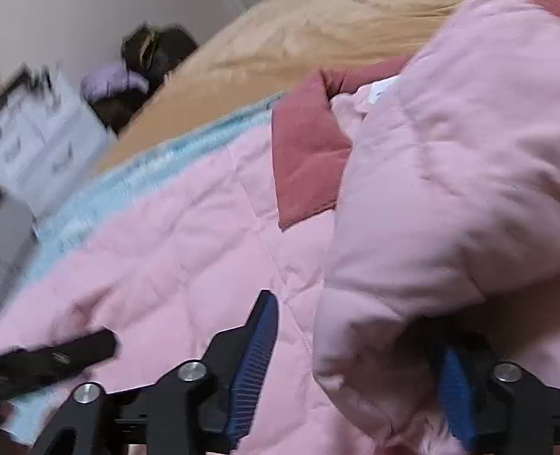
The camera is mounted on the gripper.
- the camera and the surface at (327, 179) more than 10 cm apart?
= Yes
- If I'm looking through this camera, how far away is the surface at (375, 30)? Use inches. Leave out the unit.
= 18.7
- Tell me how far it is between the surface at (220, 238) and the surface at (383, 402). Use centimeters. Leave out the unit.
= 20.0
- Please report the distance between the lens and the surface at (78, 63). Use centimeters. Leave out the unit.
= 174.2
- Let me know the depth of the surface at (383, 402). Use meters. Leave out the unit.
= 0.106
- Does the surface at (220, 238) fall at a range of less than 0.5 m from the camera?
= Yes
